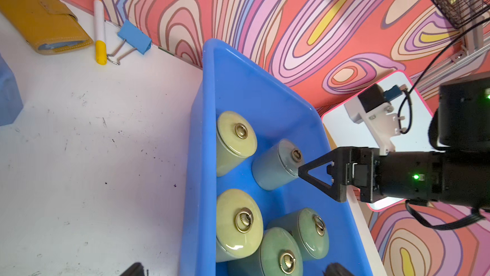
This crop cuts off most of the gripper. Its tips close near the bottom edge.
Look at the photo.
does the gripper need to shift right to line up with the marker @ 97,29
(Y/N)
N.

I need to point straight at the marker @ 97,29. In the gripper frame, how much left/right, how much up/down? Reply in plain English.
Aligning the claw with the marker @ 97,29 in the gripper's own frame takes 0.233 m to the left and 0.137 m up.

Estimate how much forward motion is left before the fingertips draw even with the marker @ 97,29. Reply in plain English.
The fingertips would draw even with the marker @ 97,29 after a forward move of 0.322 m.

